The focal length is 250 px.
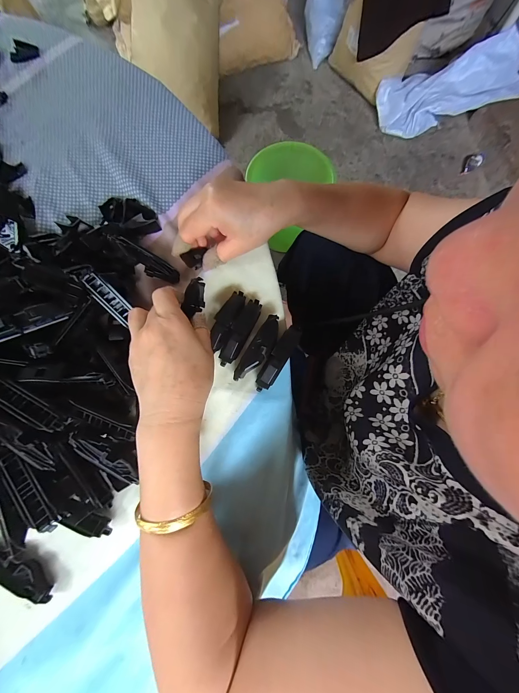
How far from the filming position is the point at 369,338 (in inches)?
14.31

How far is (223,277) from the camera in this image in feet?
0.981

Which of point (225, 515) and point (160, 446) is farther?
point (225, 515)

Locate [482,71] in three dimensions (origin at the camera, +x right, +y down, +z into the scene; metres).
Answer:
(1.161, -1.431, 1.320)

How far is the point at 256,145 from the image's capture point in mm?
1397

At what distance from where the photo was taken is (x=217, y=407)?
10.53 inches

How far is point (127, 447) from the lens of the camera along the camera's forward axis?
0.774 feet

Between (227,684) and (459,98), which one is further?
(459,98)

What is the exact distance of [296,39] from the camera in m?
1.432

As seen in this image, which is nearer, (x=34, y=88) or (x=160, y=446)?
(x=160, y=446)

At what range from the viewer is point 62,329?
250 millimetres

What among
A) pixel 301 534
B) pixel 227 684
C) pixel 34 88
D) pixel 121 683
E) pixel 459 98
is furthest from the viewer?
pixel 459 98

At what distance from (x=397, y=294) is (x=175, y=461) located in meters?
0.292

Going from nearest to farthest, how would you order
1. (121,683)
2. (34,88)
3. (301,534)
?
(121,683)
(301,534)
(34,88)

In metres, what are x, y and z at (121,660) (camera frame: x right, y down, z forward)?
(-0.119, 0.272, 0.220)

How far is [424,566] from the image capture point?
0.155 meters

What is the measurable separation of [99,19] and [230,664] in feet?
9.295

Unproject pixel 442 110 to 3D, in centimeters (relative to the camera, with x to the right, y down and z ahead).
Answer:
(96.0, -123.7, 132.8)

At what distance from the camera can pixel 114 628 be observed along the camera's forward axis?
22.5cm

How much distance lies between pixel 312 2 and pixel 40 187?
214.4cm

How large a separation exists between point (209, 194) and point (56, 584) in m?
0.385

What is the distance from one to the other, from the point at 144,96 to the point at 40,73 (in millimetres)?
168

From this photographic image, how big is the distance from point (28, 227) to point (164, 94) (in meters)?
0.267
